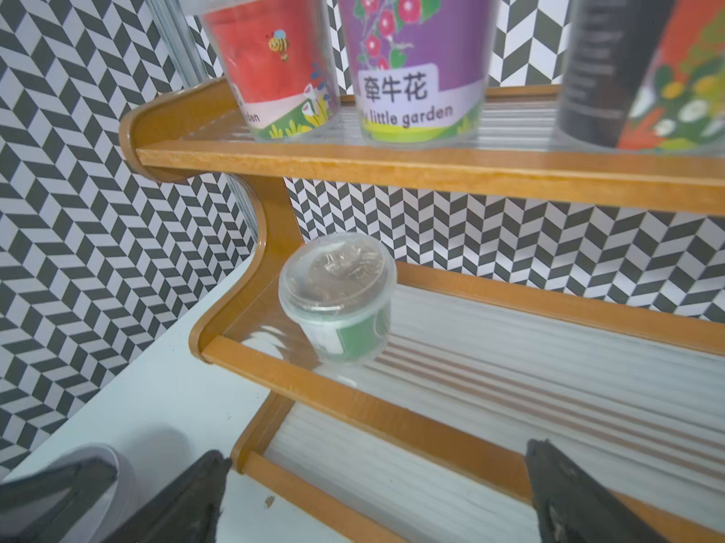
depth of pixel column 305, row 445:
330 mm
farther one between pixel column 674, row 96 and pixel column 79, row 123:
pixel column 79, row 123
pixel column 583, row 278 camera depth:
422 mm
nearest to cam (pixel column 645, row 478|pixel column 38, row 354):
pixel column 645, row 478
